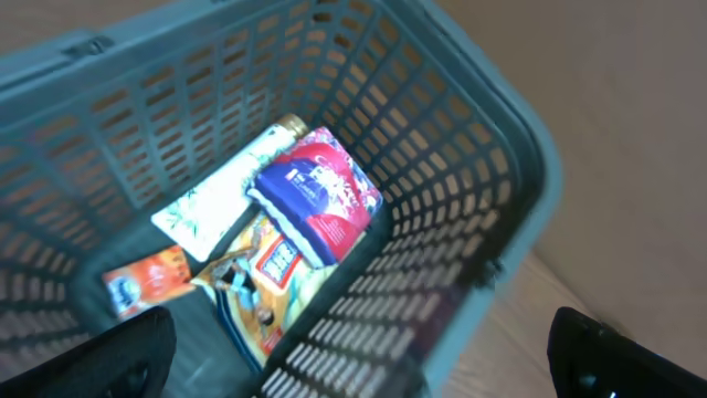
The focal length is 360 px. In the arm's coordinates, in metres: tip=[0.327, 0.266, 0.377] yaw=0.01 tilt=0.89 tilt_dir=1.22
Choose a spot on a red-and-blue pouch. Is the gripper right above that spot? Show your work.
Red-and-blue pouch: pixel (318, 198)
Going straight down, the gripper lands at: (228, 330)
Error right in the picture ≈ 0.072 m
Error up in the picture ≈ 0.137 m
Picture right, in the arm's axes = (cos(yaw), sin(yaw)) = (cos(0.01), sin(0.01)) = (1.000, 0.010)
Picture up, in the arm's axes = (-sin(yaw), cos(yaw)) = (-0.010, 1.000)
Move = error right × picture right + error up × picture up = 0.072 × (1.000, 0.010) + 0.137 × (-0.010, 1.000) = (0.071, 0.138) m
Goal = tip + move = (0.327, 0.266) + (0.071, 0.138) = (0.398, 0.404) m
Length of the move = √(0.071² + 0.138²) = 0.155 m
Lined up (within 0.02 m)? 0.155 ≥ 0.02, so no
